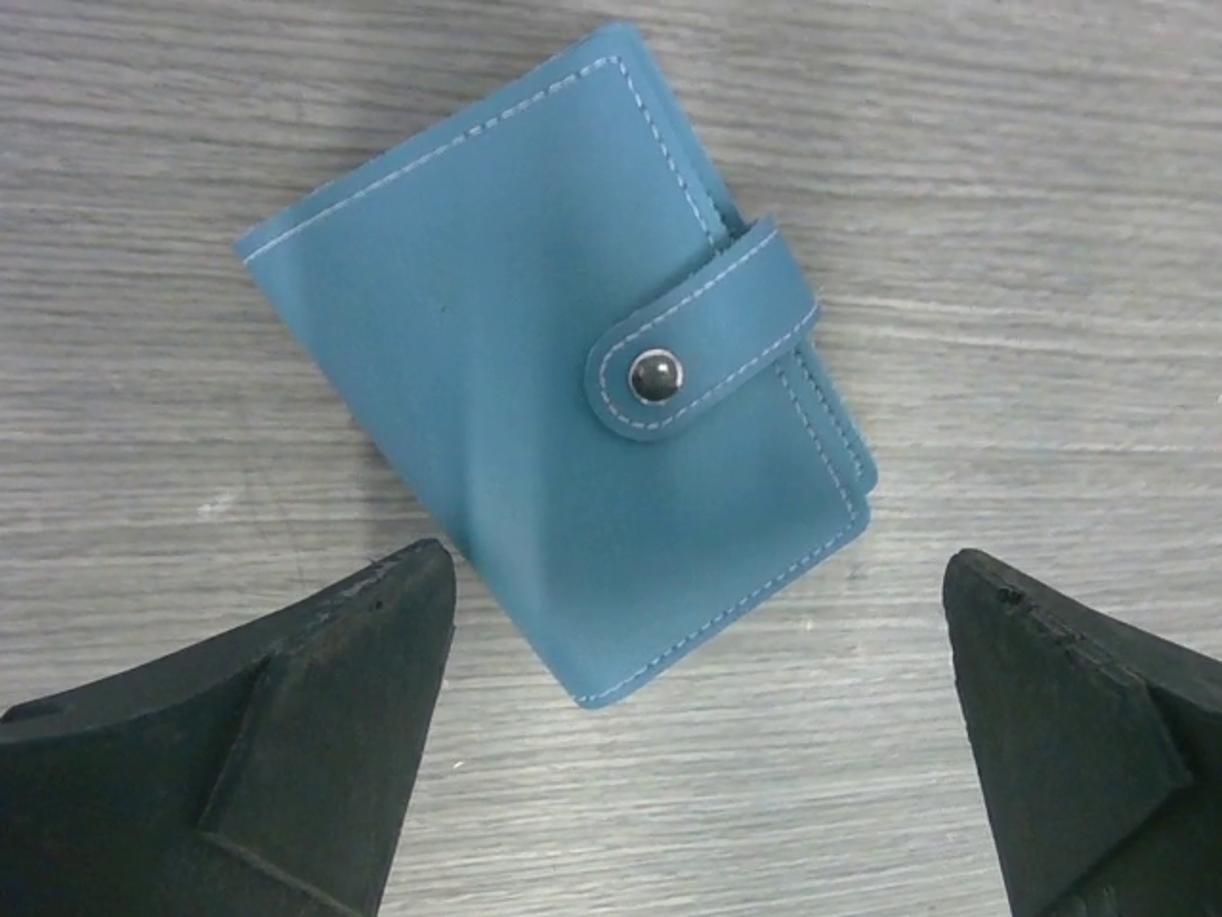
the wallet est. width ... 0.078 m
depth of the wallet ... 0.138 m
